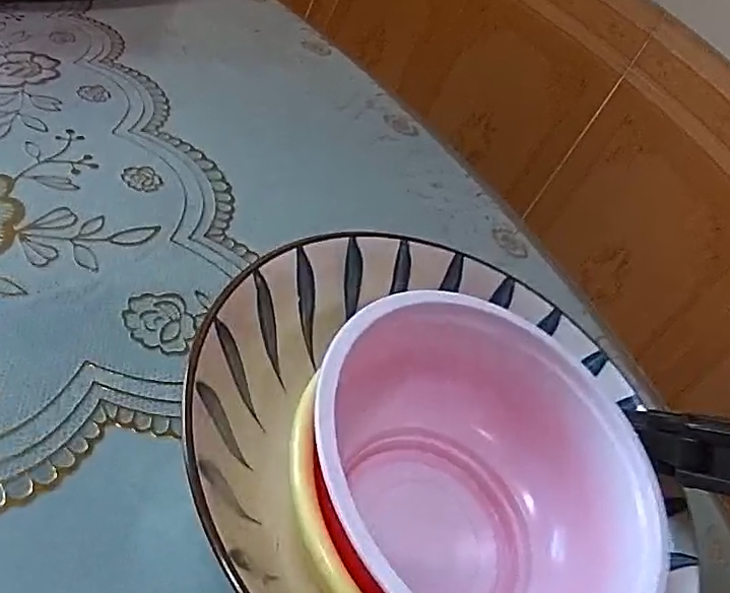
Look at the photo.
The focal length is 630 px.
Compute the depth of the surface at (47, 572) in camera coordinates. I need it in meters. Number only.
0.148

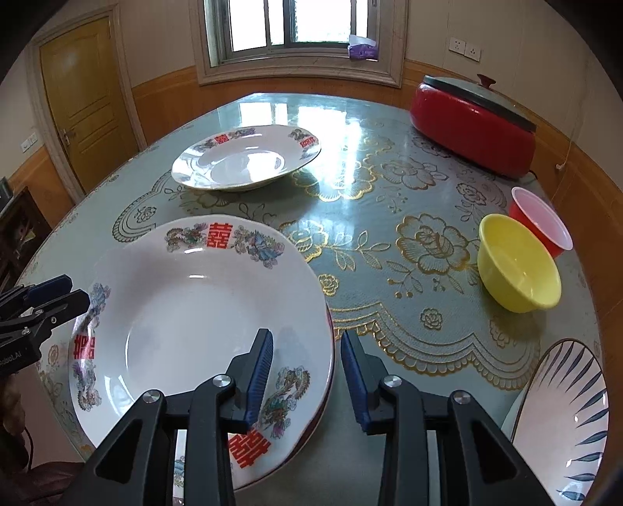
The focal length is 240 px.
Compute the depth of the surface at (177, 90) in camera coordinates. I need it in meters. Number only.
1.343

